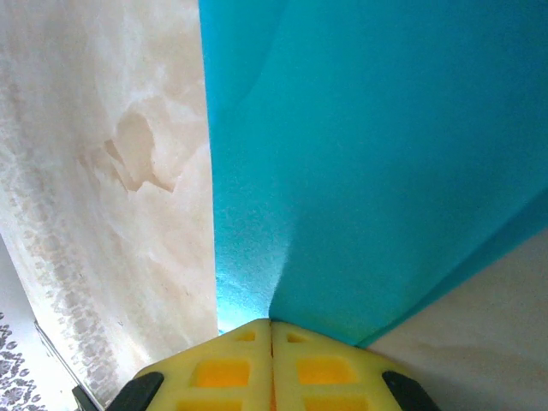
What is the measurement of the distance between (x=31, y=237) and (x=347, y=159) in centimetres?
36.8

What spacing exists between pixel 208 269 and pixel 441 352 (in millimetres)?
70

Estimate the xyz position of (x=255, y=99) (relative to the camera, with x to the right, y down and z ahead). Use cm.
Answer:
(-0.4, -2.3, 7.0)

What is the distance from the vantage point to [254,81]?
69 mm

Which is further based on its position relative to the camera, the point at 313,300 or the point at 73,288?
the point at 73,288

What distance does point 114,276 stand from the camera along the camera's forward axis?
18.0 cm

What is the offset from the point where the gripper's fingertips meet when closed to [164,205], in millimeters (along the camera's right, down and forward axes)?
(-38, -36, 21)

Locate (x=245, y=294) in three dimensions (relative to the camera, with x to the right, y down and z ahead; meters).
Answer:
(-0.008, 0.024, 0.096)

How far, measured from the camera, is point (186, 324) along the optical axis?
13.5 centimetres

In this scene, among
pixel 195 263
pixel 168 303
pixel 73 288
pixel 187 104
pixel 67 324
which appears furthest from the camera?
pixel 67 324

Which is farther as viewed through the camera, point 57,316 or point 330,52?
point 57,316

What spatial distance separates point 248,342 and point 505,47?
70 mm

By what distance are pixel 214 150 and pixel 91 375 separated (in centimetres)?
38.1

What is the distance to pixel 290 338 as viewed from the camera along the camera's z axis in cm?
7.8

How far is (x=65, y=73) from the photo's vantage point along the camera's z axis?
0.444 feet

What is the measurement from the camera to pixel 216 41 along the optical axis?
72mm

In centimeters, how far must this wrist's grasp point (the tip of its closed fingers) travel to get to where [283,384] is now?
3.3

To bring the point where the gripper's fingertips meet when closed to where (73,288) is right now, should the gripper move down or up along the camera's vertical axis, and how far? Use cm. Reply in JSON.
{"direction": "down", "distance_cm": 2.9}

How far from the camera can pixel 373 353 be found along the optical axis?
0.230 ft

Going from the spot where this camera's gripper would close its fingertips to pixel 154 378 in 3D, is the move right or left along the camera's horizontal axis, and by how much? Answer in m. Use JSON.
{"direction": "left", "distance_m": 0.023}

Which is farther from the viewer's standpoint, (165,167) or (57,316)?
(57,316)

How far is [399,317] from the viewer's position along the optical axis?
0.210 feet

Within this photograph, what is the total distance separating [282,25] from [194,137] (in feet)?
0.131

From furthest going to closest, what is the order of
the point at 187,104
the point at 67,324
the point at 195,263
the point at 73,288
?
the point at 67,324 → the point at 73,288 → the point at 195,263 → the point at 187,104

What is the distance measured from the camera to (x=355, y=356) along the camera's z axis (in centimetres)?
6.9

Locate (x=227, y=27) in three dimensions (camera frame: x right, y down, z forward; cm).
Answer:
(-1.0, -3.7, 6.9)

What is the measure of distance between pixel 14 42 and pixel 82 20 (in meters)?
0.087
